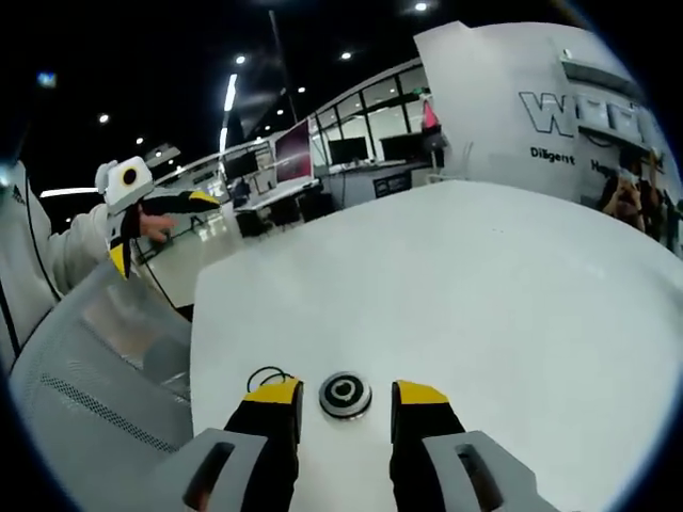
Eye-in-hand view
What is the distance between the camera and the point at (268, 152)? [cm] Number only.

465.6

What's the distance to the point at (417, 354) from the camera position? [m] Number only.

0.199

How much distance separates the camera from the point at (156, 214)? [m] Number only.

0.235

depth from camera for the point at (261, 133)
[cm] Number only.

447.9

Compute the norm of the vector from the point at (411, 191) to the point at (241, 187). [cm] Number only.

344.9

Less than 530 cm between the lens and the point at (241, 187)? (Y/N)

Y.

